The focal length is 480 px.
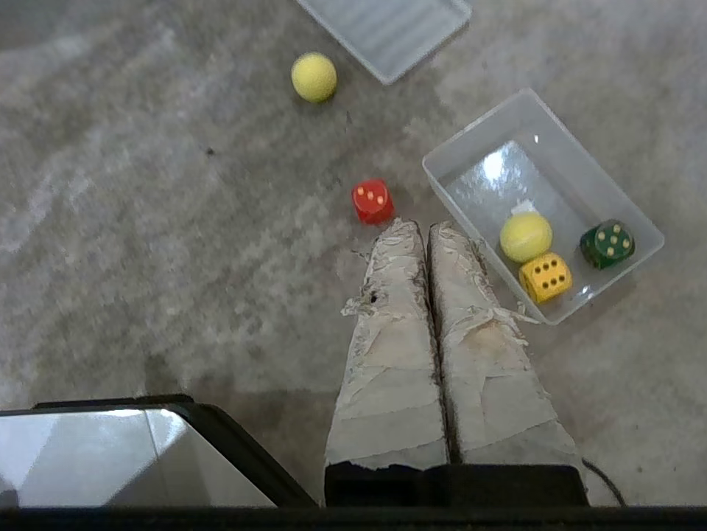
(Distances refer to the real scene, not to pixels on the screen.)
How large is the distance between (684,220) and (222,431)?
63.3 centimetres

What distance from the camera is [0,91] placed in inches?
32.84

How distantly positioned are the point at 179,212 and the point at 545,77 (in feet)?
1.92

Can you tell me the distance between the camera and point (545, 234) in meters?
0.57

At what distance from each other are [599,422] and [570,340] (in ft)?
0.35

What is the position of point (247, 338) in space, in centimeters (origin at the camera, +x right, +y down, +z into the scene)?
(-14.8, 10.2, 66.8)

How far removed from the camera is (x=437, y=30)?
730mm

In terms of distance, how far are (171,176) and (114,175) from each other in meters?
0.10

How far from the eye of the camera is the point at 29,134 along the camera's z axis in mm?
804

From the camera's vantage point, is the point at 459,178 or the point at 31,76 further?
the point at 31,76

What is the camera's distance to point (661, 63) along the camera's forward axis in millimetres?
664

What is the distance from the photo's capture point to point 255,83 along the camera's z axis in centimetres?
75.8

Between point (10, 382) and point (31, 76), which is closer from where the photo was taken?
point (10, 382)

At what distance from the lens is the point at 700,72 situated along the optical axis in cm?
65.4

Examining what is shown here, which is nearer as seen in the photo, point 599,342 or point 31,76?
point 599,342

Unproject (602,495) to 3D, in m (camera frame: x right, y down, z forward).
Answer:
(0.307, 0.285, 0.561)

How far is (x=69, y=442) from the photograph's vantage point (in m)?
0.41

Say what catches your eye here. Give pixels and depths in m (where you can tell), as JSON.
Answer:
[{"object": "dark green die", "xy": [606, 244], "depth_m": 0.566}, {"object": "clear box", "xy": [469, 147]}, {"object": "yellow die", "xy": [545, 276], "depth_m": 0.566}, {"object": "tennis ball", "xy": [525, 237], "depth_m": 0.575}, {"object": "red die", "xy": [372, 201], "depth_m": 0.626}]
